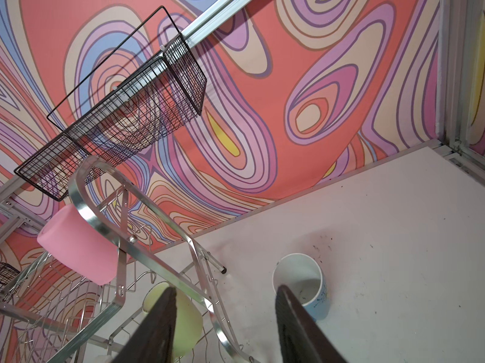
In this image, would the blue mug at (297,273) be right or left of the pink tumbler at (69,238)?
right
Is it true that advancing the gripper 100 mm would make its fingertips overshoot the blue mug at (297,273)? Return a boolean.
false
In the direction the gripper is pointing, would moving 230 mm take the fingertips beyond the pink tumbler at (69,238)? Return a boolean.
true
